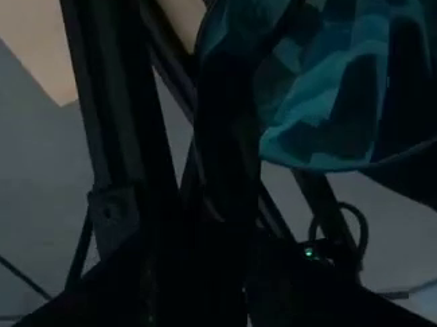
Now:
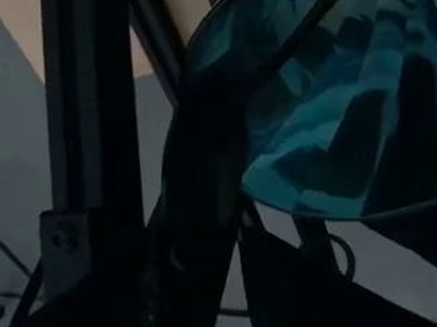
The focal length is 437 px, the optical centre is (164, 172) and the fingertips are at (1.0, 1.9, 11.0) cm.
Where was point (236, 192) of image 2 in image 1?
[256, 157]
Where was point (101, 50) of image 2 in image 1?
[124, 46]
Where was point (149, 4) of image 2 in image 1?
[148, 12]
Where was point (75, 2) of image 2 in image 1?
[96, 5]
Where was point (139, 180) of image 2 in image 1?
[169, 153]
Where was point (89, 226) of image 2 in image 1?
[135, 196]
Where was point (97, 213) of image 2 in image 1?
[138, 184]
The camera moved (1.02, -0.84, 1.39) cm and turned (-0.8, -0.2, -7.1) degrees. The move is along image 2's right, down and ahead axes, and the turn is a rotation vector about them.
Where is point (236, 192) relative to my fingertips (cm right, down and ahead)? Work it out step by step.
Same point in image 1: (256, 157)
Lens distortion: small
With the camera's turn undone = (256, 157) rotated by (0.8, 0.2, 7.1) degrees = (259, 162)
Shift in y = 162 - 192 = -30 px
Pixels from centre = 162 - 172 = -10 px
Depth = (focal length * move down - pixels from centre * move ahead) / shift = (437 * (-0.84) - (-10) * 1.39) / (-30) = (-367.08 - (-13.9)) / (-30) = -353.18 / (-30) = 11.8 cm
Right of the camera = (x - centre x) * depth / focal length = (236 - 164) * 11.8 / 437 = 1.9 cm
Down from the camera = (y - centre y) * depth / focal length = (192 - 172) * 11.8 / 437 = 0.5 cm
From the fingertips = (right, down, depth) - fingertips = (1.9, 0.5, 11.8) - (1.0, 1.9, 11.0) = (0.9, -1.4, 0.8) cm
Between the fingers? maybe
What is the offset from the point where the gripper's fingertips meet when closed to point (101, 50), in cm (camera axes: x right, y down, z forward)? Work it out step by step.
Same point in image 1: (124, 46)
Lens distortion: small
With the camera's turn undone = (124, 46) rotated by (0.8, 0.2, 7.1) degrees = (142, 36)
Shift in x = 142 - 101 = 41 px
Pixels from centre = 142 - 164 = -22 px
Depth = (focal length * move right - pixels from centre * move ahead) / shift = (437 * 1.02 - (-22) * 1.39) / 41 = (445.74 - (-30.58)) / 41 = 476.32 / 41 = 11.6 cm
Right of the camera = (x - centre x) * depth / focal length = (101 - 164) * 11.6 / 437 = -1.7 cm
Down from the camera = (y - centre y) * depth / focal length = (50 - 172) * 11.6 / 437 = -3.2 cm
From the fingertips = (right, down, depth) - fingertips = (-1.7, -3.2, 11.6) - (1.0, 1.9, 11.0) = (-2.7, -5.1, 0.6) cm
Between the fingers? no
